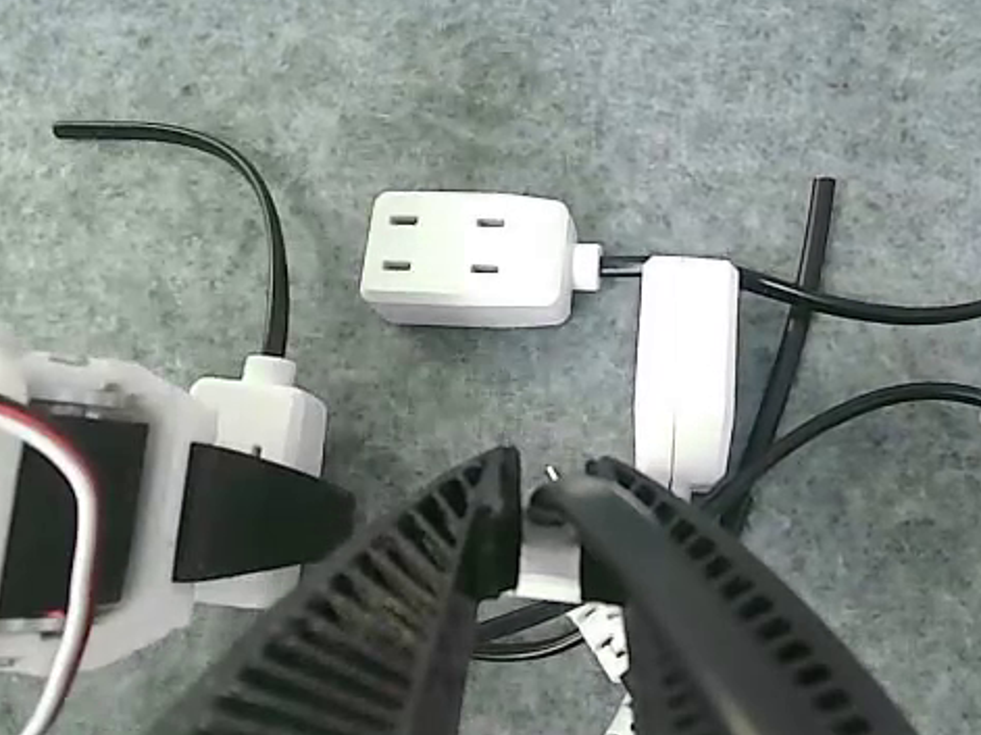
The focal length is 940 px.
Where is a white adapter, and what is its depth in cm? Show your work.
Pixel: (686, 363)
Endpoints: (636, 374), (736, 379)
Size in the image = √((736 - 636)² + (379 - 374)²) = 100 px
True size ≈ 2.1 cm
Distance = focal length · true size / size in the image = 940 · 2.1 / 100 = 19.7 cm
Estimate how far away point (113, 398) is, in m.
0.152
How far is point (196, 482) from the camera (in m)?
0.163
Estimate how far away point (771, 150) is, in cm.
24.5
